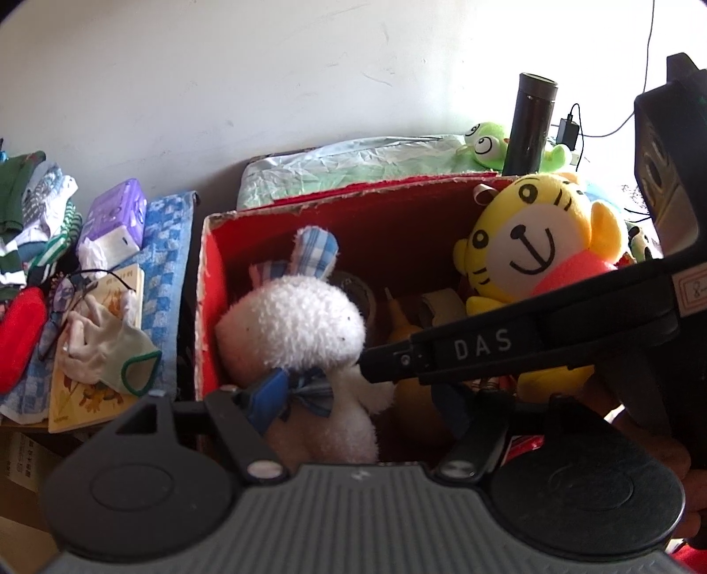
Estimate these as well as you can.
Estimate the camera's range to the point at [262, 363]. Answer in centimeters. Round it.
about 15 cm
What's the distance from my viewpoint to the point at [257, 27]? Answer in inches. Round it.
about 15 in
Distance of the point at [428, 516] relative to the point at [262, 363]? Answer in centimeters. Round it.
about 12 cm
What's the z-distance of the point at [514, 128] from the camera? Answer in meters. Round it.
about 0.40 m
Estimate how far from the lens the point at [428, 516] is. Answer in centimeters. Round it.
about 5 cm
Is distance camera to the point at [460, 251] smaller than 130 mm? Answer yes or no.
no
